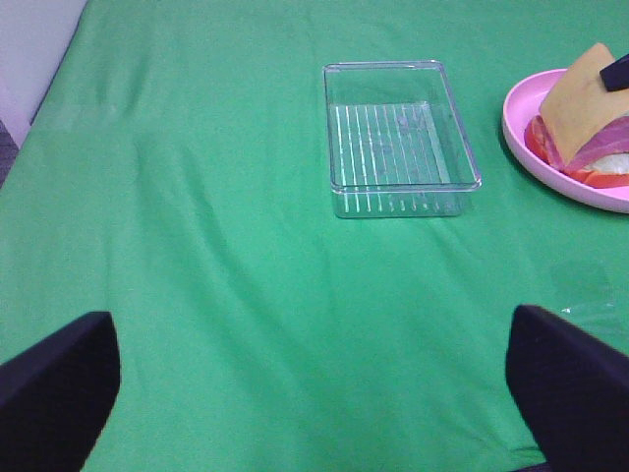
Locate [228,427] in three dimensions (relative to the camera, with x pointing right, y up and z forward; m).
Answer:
(-0.059, -0.149, 0.343)

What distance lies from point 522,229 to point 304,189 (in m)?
0.21

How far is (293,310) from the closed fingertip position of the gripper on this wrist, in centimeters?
28.4

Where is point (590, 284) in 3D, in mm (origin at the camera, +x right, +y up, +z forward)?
(237, -60, 418)

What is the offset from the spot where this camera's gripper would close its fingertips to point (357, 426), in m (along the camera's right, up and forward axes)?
(0.031, -0.117, 0.223)

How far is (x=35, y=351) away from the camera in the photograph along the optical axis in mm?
95

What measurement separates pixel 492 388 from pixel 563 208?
0.21 m

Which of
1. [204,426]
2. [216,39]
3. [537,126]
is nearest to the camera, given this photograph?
[204,426]

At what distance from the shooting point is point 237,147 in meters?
0.53

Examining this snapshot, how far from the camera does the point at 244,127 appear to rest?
1.793 ft

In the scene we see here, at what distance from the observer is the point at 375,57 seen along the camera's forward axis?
63.7cm

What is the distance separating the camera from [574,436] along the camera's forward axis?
96mm

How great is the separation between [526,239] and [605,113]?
5.18 inches

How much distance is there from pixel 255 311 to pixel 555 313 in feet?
0.81

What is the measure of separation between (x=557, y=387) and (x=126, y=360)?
34.3cm

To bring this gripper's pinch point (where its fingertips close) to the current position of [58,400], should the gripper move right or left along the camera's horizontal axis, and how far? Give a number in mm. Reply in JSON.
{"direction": "left", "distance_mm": 49}

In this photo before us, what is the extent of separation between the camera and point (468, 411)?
350 millimetres

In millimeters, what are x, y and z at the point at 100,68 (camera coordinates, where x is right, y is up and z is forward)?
(-267, 184, 616)

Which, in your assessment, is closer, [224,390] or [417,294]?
[224,390]

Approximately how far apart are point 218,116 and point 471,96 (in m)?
0.30

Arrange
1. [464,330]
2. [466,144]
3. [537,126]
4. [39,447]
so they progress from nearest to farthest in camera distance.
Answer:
[39,447] → [464,330] → [466,144] → [537,126]

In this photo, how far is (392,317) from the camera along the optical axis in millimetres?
397

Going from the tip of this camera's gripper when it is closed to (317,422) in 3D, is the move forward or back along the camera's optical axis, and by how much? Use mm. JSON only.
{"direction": "forward", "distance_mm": 224}

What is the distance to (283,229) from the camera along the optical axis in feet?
1.49

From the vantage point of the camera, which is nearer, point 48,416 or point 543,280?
point 48,416

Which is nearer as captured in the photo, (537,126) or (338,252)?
(338,252)

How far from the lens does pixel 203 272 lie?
0.42 meters
